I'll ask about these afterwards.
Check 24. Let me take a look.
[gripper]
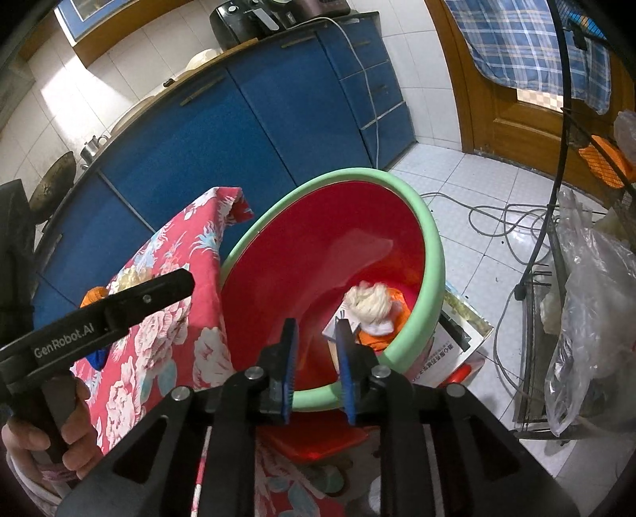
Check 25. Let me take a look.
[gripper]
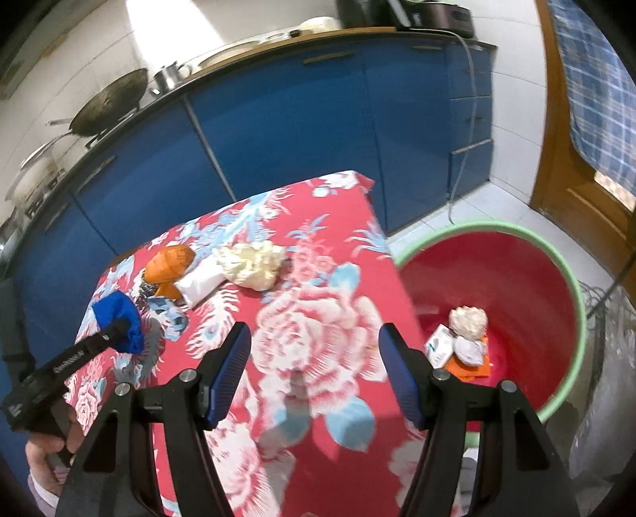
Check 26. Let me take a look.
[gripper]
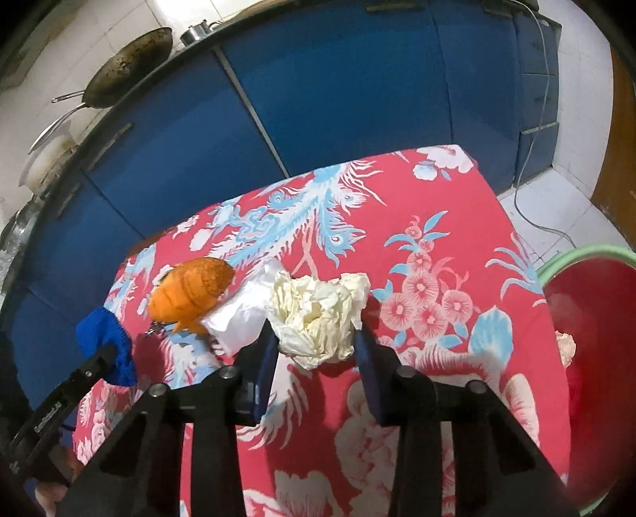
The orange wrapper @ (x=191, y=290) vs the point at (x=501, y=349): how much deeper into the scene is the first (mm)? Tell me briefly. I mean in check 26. By about 32 millimetres.
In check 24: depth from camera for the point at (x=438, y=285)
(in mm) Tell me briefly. The camera is 149 millimetres from the point at (x=438, y=285).
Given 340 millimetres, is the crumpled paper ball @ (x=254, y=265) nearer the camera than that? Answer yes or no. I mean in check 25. Yes
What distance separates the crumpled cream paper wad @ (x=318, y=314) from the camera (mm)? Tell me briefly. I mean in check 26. 113 millimetres from the camera.
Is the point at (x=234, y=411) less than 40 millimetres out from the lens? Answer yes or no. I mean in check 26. No
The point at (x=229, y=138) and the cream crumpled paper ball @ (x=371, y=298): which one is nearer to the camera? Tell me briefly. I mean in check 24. Closer: the cream crumpled paper ball @ (x=371, y=298)
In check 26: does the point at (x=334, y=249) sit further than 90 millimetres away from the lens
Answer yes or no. Yes
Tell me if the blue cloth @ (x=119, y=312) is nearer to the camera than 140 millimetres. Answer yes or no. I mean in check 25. No
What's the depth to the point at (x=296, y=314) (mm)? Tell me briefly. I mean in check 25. I'd estimate 208 millimetres.
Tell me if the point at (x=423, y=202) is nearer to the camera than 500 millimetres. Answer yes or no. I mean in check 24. Yes
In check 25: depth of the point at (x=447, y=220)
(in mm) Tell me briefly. 972 millimetres or so.
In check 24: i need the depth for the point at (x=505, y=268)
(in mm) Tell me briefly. Close to 606 millimetres.
